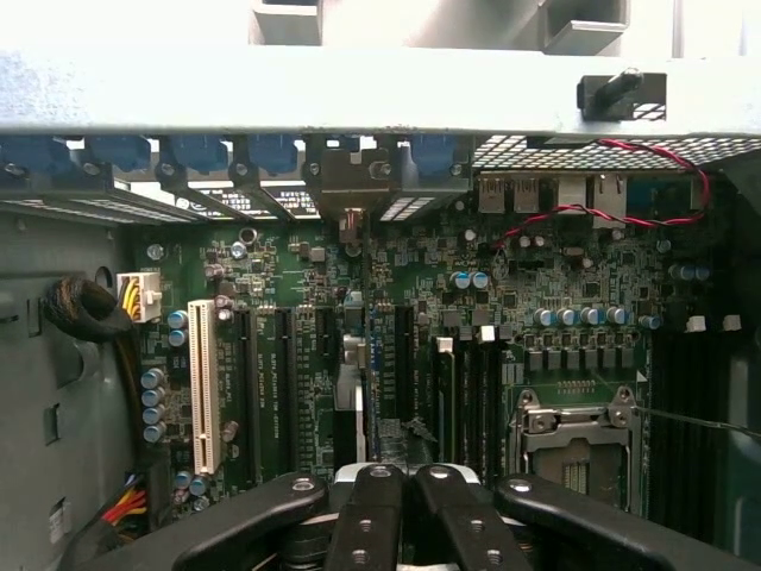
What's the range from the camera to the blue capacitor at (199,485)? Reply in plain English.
In camera coordinates, the blue capacitor at (199,485) has a depth of 239 millimeters.
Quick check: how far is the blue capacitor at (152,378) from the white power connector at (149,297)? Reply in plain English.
The estimated distance from the white power connector at (149,297) to the blue capacitor at (152,378) is 44 millimeters.
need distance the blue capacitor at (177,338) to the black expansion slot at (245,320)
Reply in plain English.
A straight line from the blue capacitor at (177,338) to the black expansion slot at (245,320) would be 34 millimeters long.
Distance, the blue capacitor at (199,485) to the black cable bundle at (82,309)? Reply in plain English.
The blue capacitor at (199,485) and the black cable bundle at (82,309) sit about 113 millimeters from each other.
